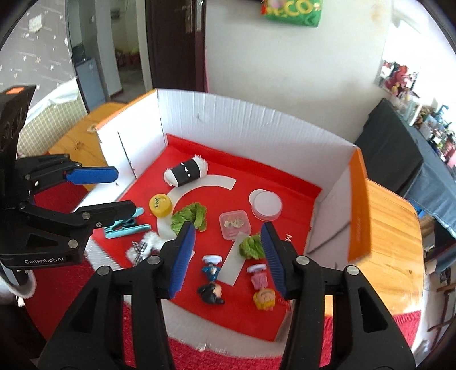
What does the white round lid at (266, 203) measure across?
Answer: 3.7 centimeters
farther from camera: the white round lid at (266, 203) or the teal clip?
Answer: the white round lid
